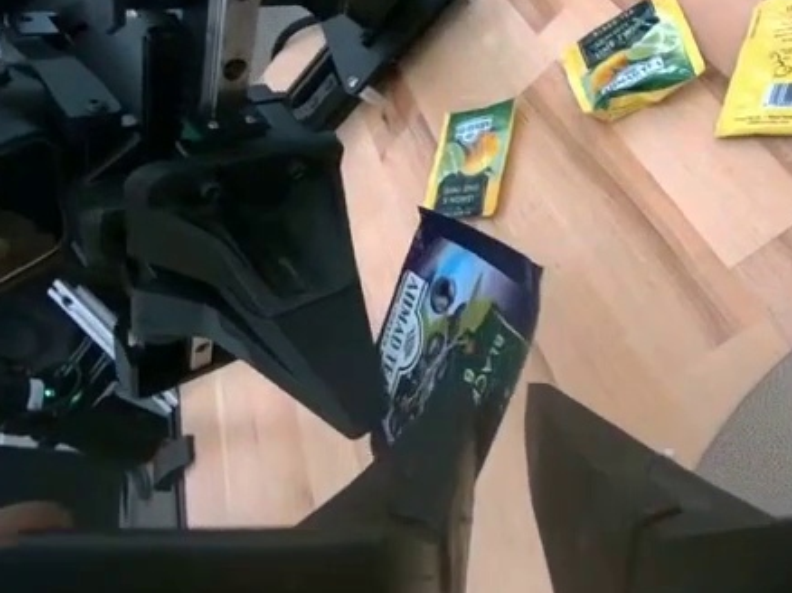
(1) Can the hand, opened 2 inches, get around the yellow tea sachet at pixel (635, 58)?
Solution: No.
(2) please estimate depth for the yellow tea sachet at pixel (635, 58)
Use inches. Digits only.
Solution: 11.9
